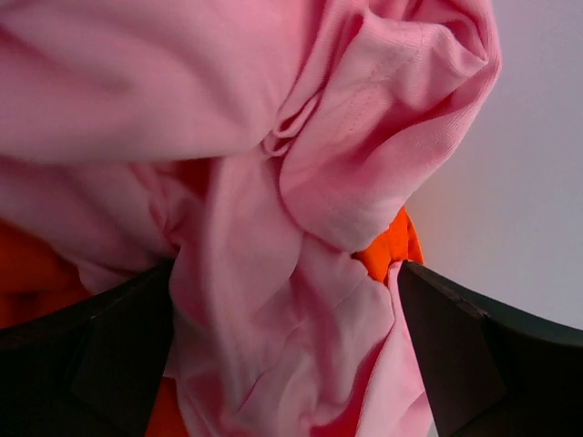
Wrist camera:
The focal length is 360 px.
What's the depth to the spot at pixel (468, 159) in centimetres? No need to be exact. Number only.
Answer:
19
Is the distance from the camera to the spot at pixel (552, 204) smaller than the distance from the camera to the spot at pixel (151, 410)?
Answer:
no
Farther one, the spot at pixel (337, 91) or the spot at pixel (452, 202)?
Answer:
spot at pixel (452, 202)
